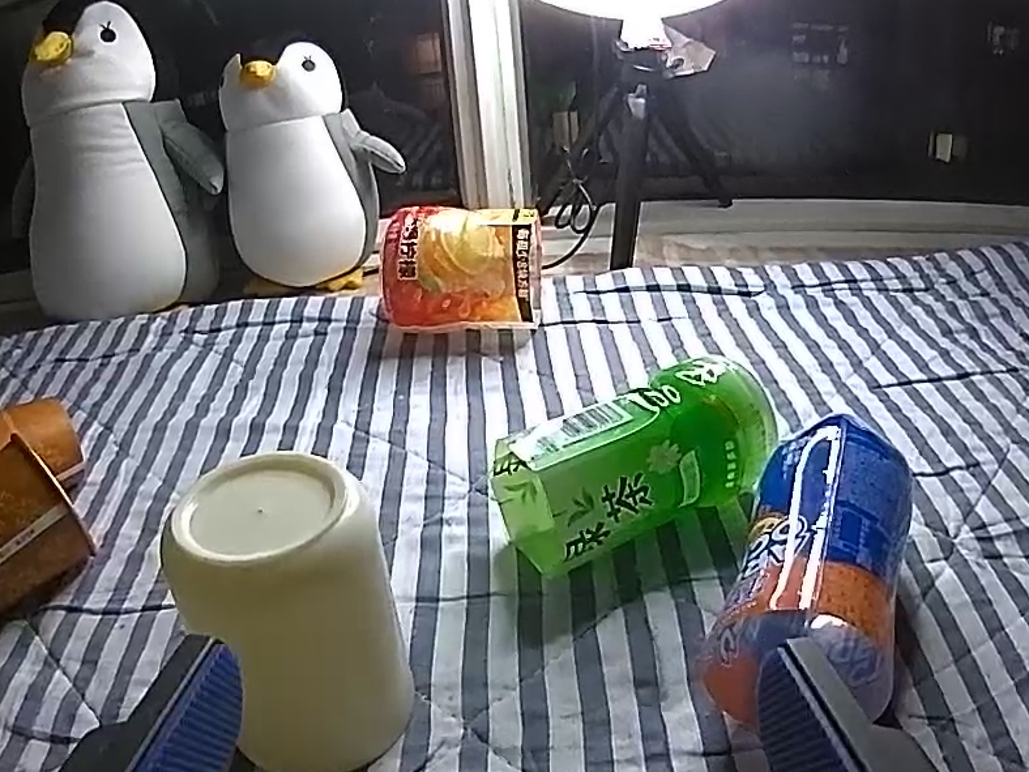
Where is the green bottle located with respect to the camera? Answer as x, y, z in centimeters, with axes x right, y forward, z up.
(3.4, 31.9, -2.1)
